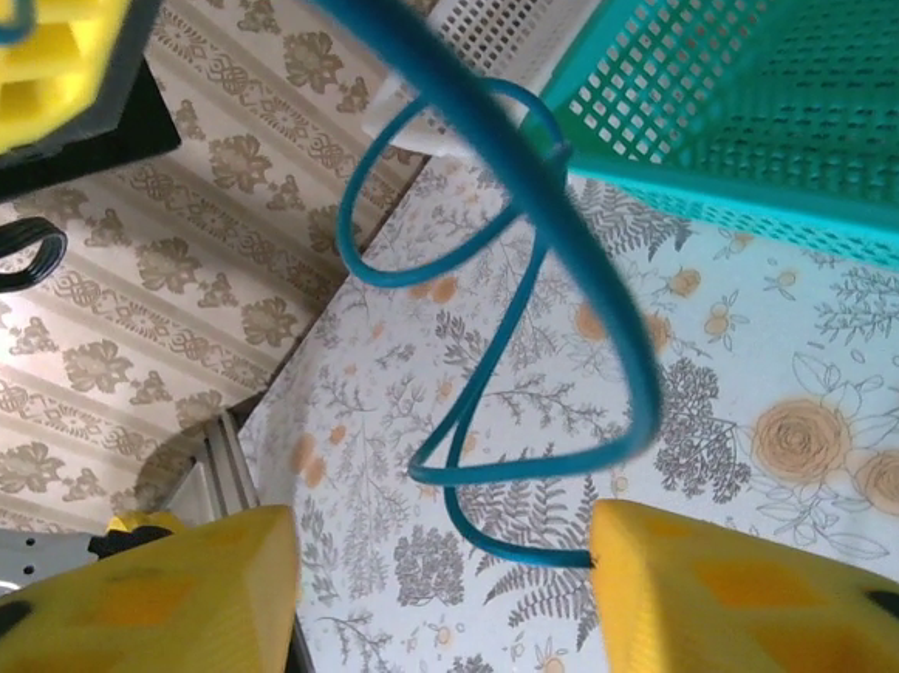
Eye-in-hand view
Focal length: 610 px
From where the picture was taken, the teal basket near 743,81 is about 40.2cm away.
Getting the TCP in line with the teal basket takes 20.8cm to the right and 3.6cm up.
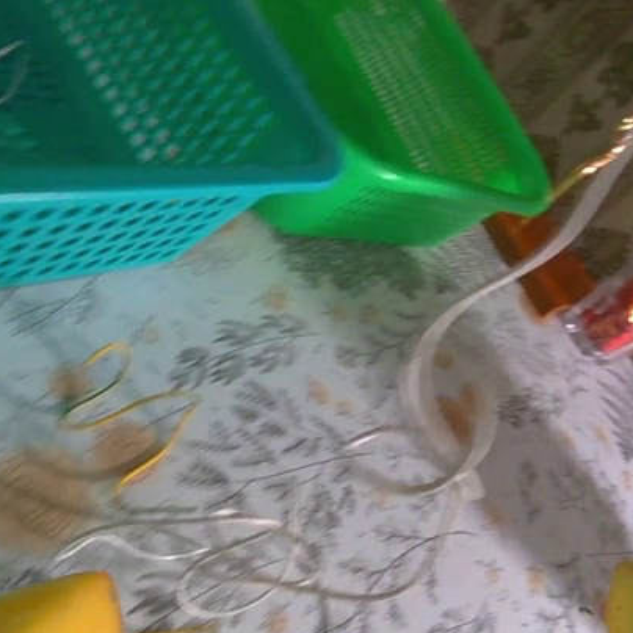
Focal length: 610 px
From where the picture was taken, the teal basket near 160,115 is about 32.4cm away.
Getting the TCP in line with the teal basket takes 10.5cm to the left and 5.5cm up.
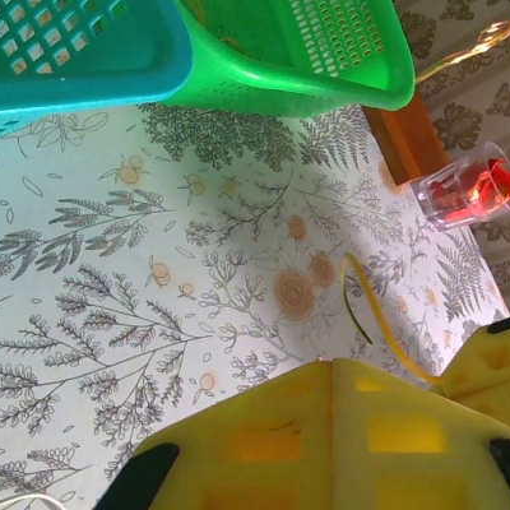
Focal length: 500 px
From where the picture was taken, the green plastic basket near 290,15 is about 47.6cm away.
Getting the TCP in line with the teal basket near 46,13 takes 13.8cm to the left and 5.1cm up.
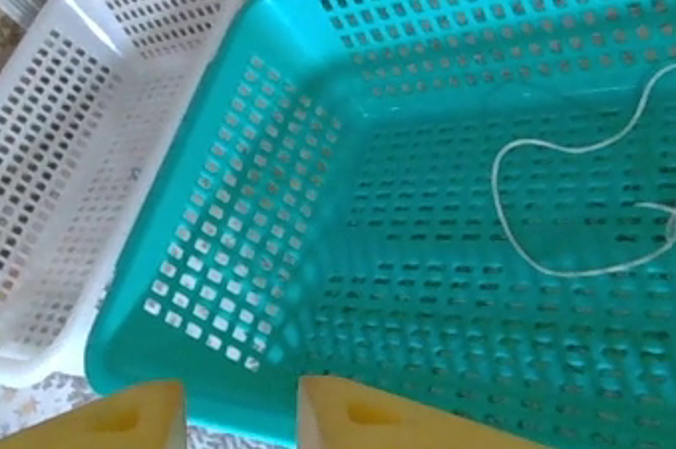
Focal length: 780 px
From where the picture was taken, the teal basket near 317,237 is about 45.8cm away.
